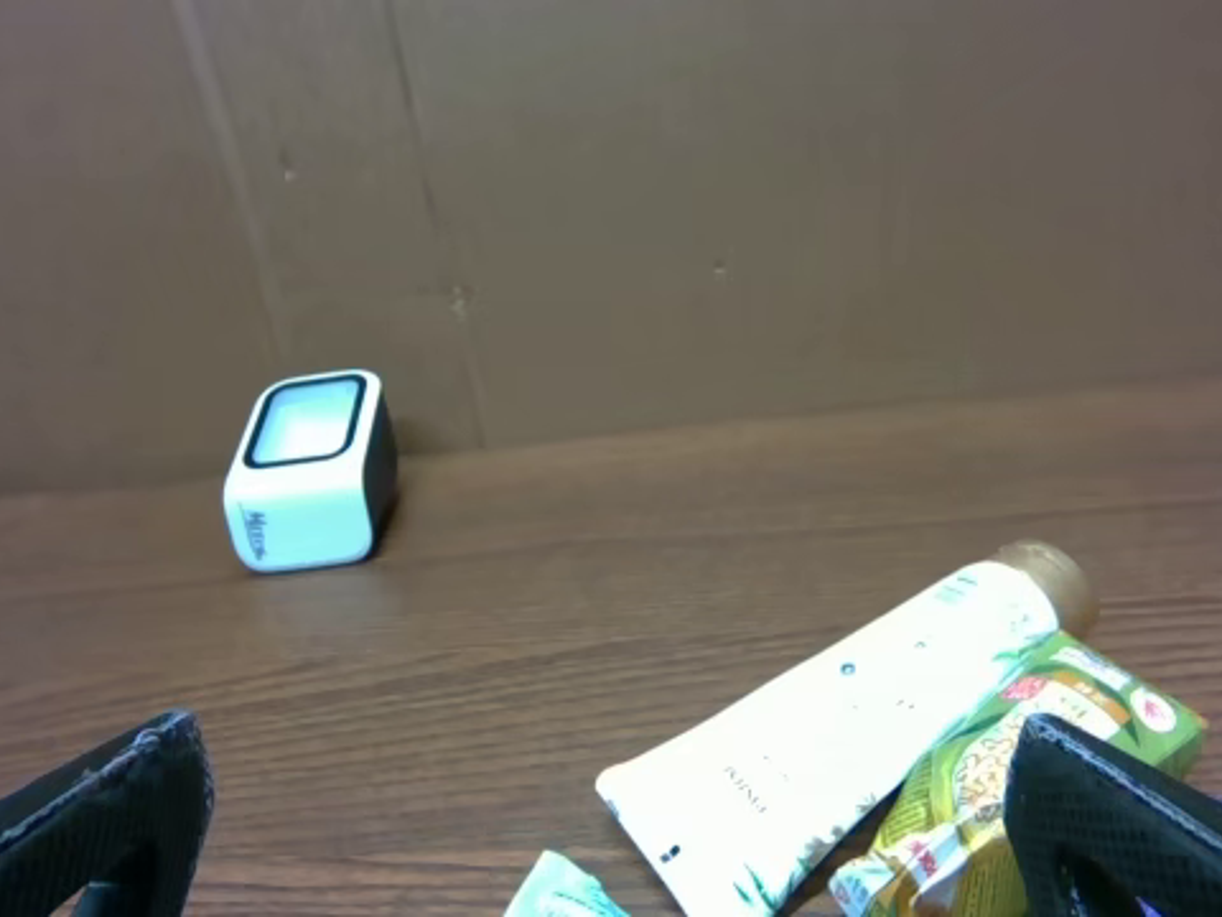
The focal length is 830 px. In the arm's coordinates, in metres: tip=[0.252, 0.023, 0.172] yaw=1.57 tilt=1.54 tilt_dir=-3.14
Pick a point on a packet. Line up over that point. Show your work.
Packet: at (935, 867)
Going straight down, the gripper lands: below the image
Offset right in the image ≈ 0.072 m
Offset up in the image ≈ 0.085 m
Image right, in the arm's axes = (cos(yaw), sin(yaw)) = (cos(1.57), sin(1.57)) = (0.001, 1.000)
Image up, in the arm's axes = (-sin(yaw), cos(yaw)) = (-1.000, 0.001)
Move = offset right · image right + offset up · image up = 0.072 · (0.001, 1.000) + 0.085 · (-1.000, 0.001) = (-0.085, 0.072) m
Goal = tip + move = (0.252, 0.023) + (-0.085, 0.072) = (0.167, 0.095) m
Distance to move = √((-0.085)² + 0.072²) = 0.111 m
Already lined up (within 0.02 m)? 0.111 ≥ 0.02, so no
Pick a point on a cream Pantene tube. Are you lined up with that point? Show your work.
Cream Pantene tube: at (739, 801)
Going straight down, the gripper lands: below the image
Offset right in the image ≈ 0.022 m
Offset up in the image ≈ 0.134 m
Image right, in the arm's axes = (cos(yaw), sin(yaw)) = (cos(1.57), sin(1.57)) = (0.001, 1.000)
Image up, in the arm's axes = (-sin(yaw), cos(yaw)) = (-1.000, 0.001)
Move = offset right · image right + offset up · image up = 0.022 · (0.001, 1.000) + 0.134 · (-1.000, 0.001) = (-0.134, 0.022) m
Goal = tip + move = (0.252, 0.023) + (-0.134, 0.022) = (0.118, 0.045) m
Distance to move = √((-0.134)² + 0.022²) = 0.136 m
Lined up (within 0.02 m)? 0.136 ≥ 0.02, so no
